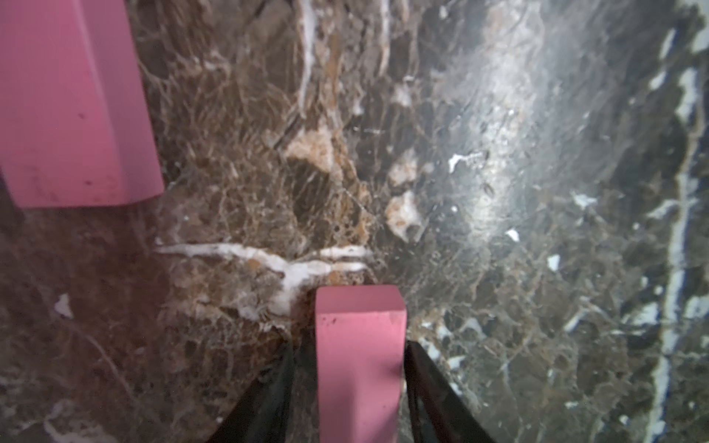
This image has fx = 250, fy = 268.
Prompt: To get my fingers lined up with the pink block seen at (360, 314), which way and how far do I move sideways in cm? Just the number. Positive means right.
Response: 0.4

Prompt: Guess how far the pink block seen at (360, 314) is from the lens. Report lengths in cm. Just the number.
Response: 7.4

